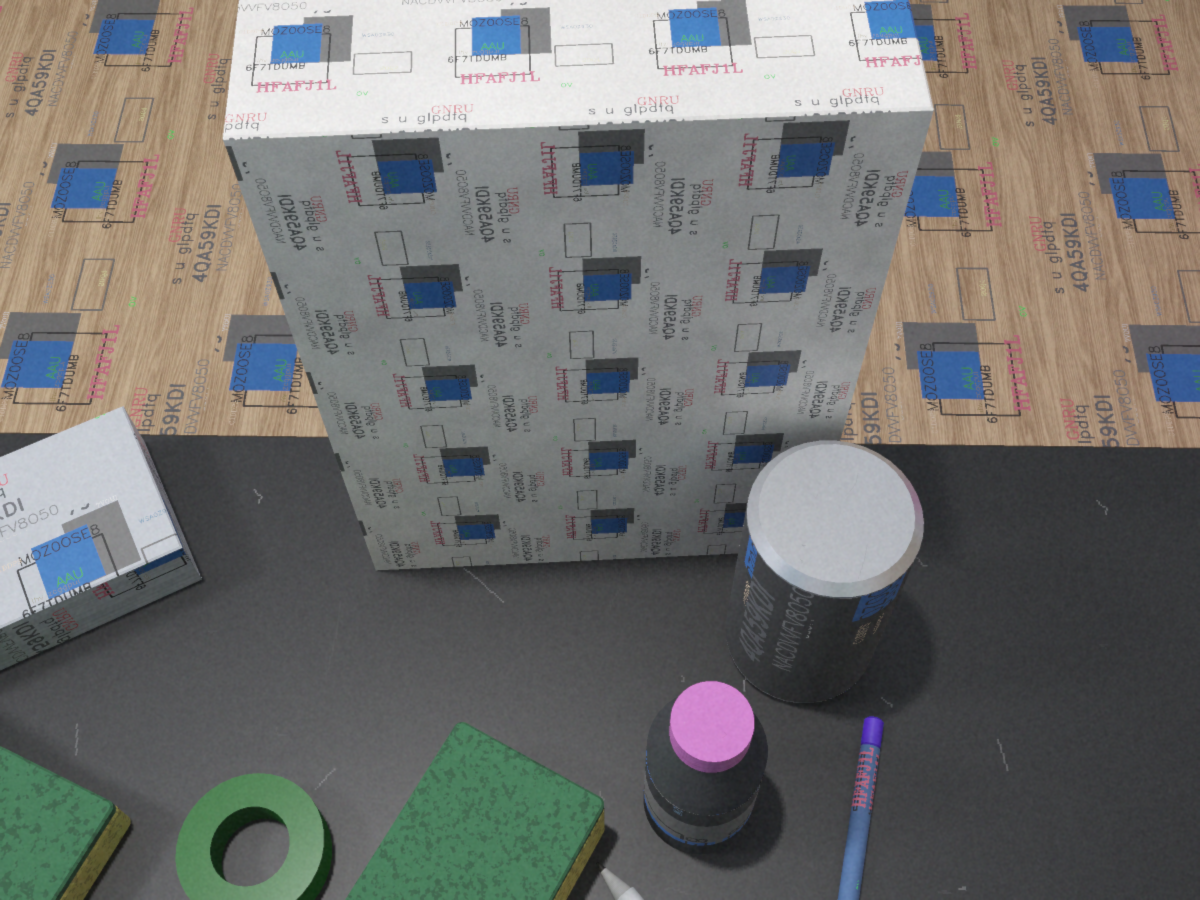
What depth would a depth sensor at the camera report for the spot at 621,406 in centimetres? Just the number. 52.3
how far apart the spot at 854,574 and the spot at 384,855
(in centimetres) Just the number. 21.1
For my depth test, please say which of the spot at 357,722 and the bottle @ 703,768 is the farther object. spot at 357,722
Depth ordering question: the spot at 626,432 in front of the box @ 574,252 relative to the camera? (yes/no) no
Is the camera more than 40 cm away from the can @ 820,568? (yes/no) yes
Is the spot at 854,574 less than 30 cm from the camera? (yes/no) no
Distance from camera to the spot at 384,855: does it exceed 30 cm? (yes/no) yes
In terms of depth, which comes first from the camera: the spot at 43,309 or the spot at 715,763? spot at 715,763
